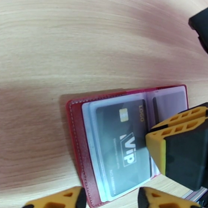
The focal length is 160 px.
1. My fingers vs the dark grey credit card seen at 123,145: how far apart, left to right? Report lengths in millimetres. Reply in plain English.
Centering the tool tip on the dark grey credit card seen at 123,145 calls for a sideways translation of 10 mm to the right.
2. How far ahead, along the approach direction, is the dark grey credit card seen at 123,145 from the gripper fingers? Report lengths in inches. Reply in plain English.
The forward distance from the fingertips along the tool axis to the dark grey credit card seen at 123,145 is 2.1 in.
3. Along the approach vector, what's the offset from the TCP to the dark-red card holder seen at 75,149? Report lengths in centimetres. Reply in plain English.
Measured along the approach axis, the fingertips are short of the dark-red card holder seen at 75,149 by 3.7 cm.
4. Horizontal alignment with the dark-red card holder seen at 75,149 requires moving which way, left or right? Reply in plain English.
With respect to the fingers, the dark-red card holder seen at 75,149 is located on the left.
